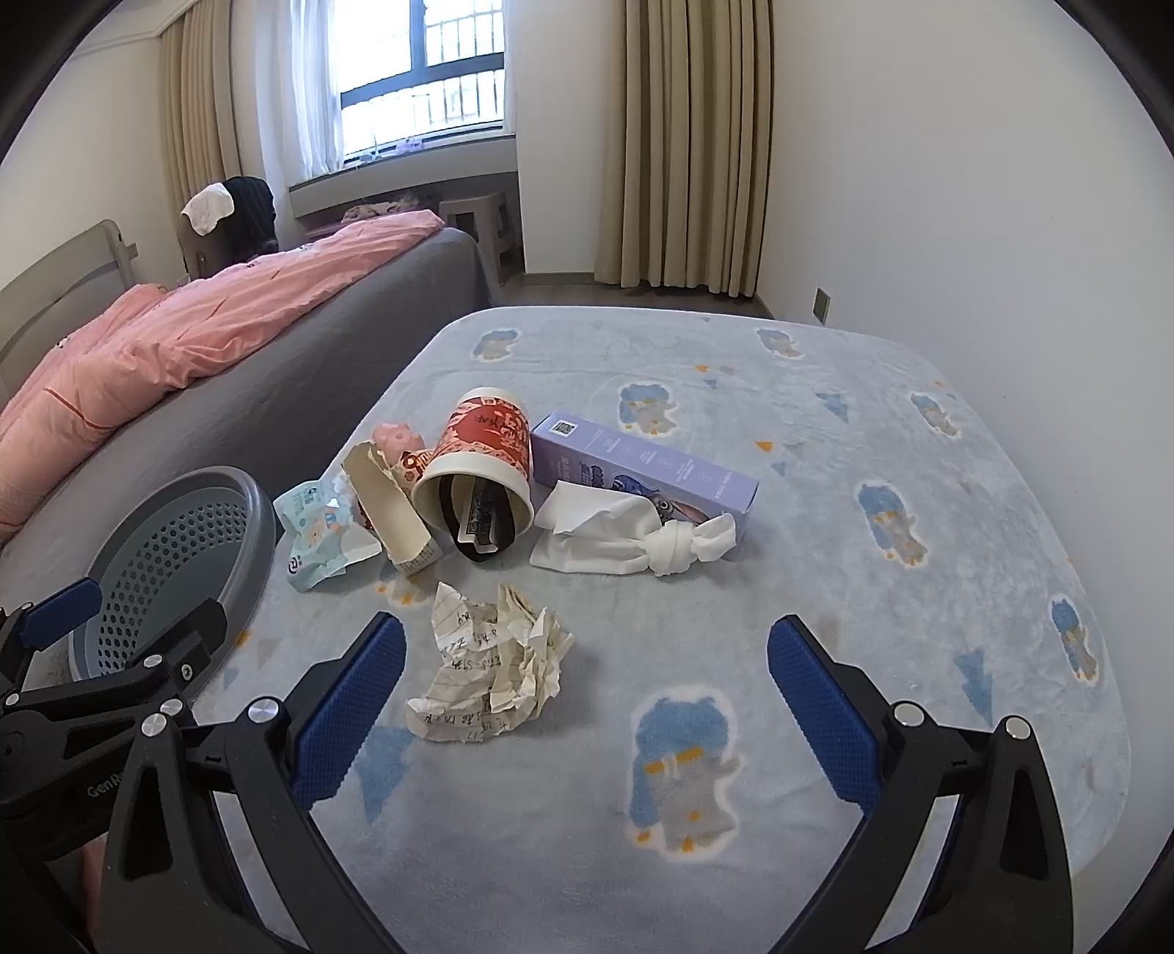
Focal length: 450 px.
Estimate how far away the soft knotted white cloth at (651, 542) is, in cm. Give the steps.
Actual span ≈ 11.2 cm
Edge pixels: (535, 521), (721, 555)
Apparent span = √((721 - 535)² + (555 - 521)²) = 189 px
Distance from the camera = focal length × actual span / apparent span = 450 × 11.2 / 189 = 26.7 cm
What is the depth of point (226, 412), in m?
0.426
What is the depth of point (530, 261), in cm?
192.6
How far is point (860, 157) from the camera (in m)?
0.736
